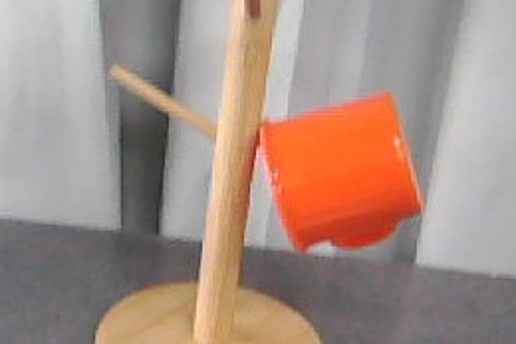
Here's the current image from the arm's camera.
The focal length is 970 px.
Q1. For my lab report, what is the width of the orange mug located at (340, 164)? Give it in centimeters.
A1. Roughly 6.7 centimeters

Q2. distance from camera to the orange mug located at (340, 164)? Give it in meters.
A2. Roughly 0.472 meters

